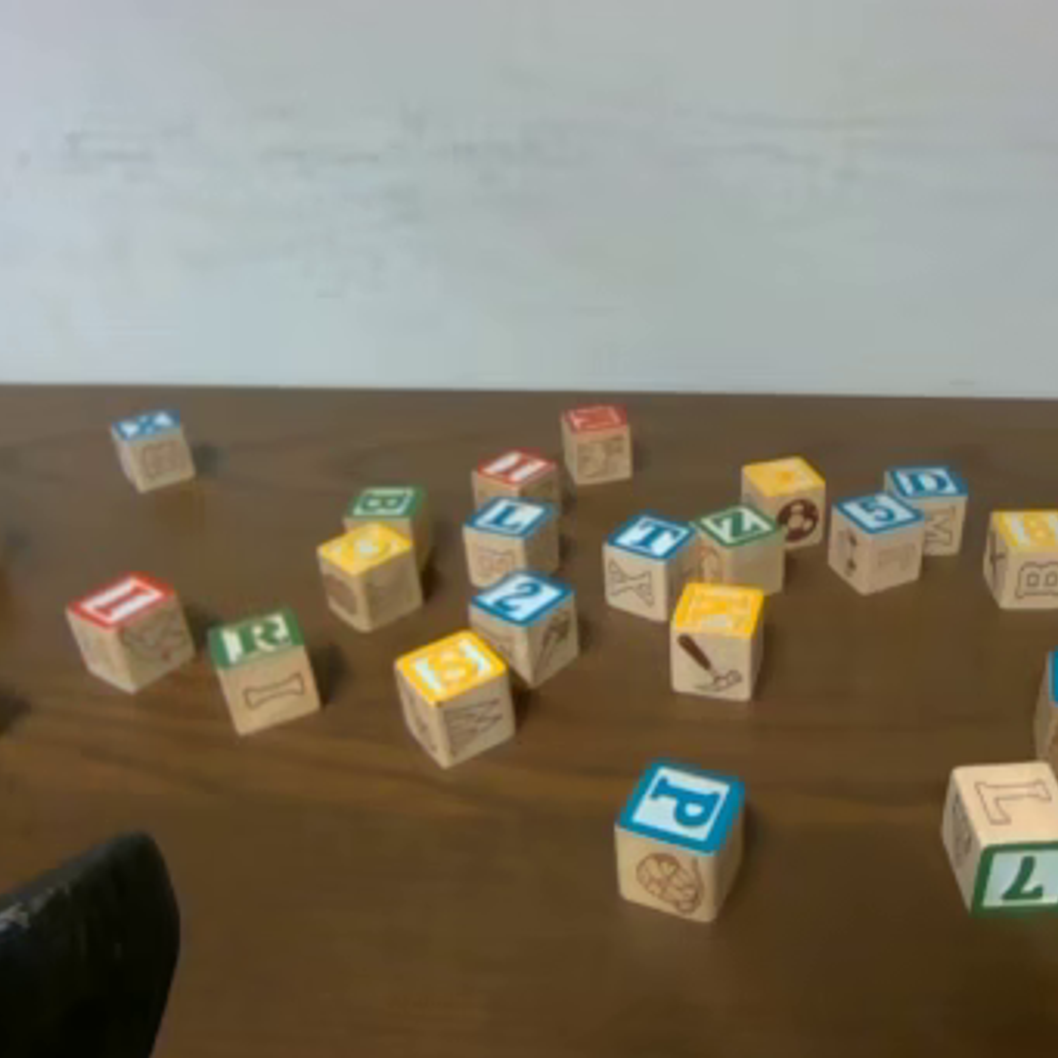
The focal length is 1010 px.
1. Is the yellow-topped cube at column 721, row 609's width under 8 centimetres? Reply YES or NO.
YES
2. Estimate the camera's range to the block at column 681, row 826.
approximately 28.5 centimetres
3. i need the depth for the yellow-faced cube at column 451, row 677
approximately 34.3 centimetres
